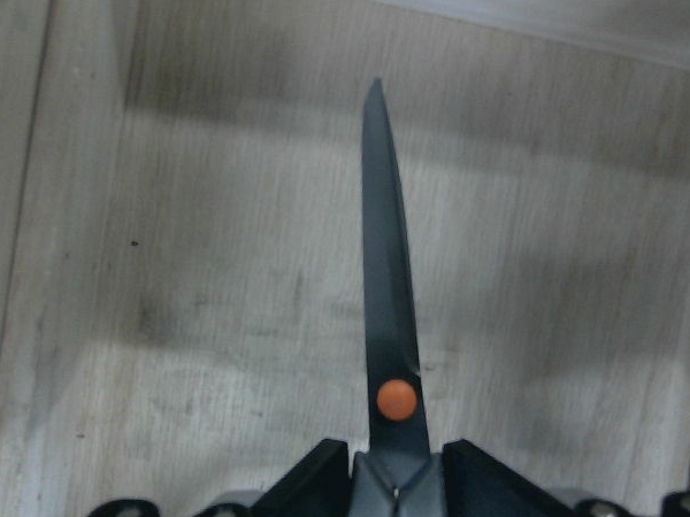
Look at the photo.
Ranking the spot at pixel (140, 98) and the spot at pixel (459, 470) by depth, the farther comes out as the spot at pixel (140, 98).
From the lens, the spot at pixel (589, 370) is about 19.6 centimeters away.
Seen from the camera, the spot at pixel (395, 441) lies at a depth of 13.8 centimeters.
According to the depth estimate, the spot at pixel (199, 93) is 17.8 centimeters from the camera.
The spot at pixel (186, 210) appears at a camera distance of 18.0 centimeters.
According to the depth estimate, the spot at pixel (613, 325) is 19.6 centimeters from the camera.
